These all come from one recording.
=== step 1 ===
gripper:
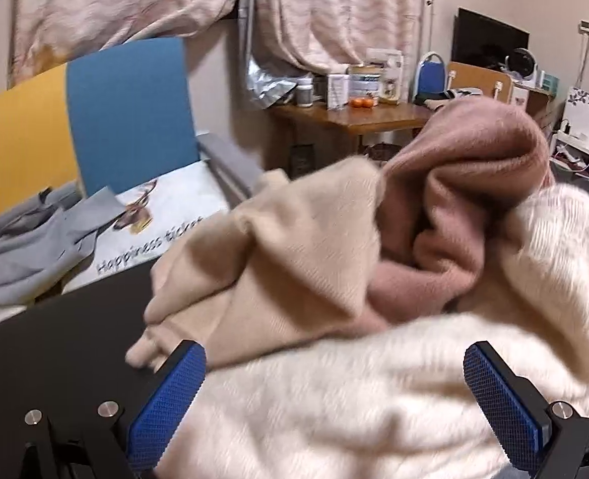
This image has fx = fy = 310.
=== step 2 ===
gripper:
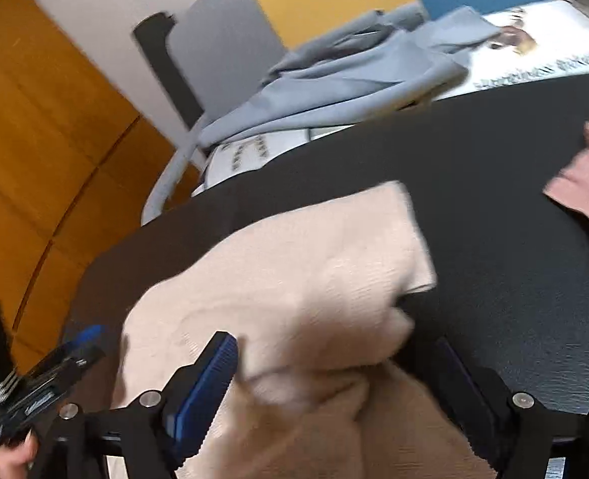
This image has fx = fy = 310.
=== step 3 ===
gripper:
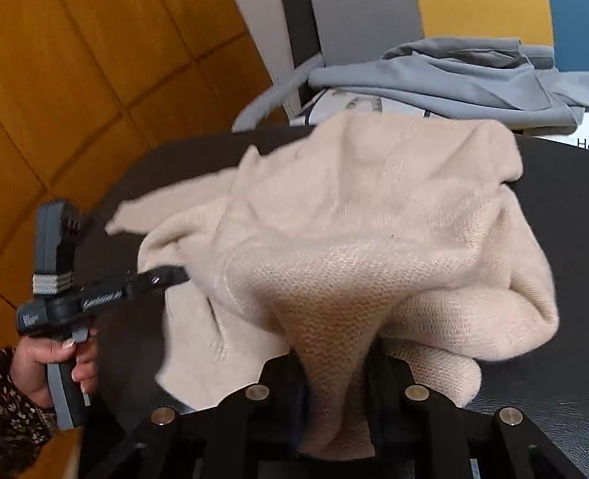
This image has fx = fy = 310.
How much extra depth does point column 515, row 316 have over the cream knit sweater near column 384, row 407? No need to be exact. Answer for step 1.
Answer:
3 cm
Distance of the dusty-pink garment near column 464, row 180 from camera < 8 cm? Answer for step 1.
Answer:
No
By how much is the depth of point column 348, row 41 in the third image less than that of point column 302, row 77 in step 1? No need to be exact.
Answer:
22 cm
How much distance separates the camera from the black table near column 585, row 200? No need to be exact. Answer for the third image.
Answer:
22 cm
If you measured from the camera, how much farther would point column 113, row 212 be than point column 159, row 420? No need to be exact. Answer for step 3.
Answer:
62 cm
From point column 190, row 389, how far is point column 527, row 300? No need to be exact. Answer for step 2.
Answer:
17 cm
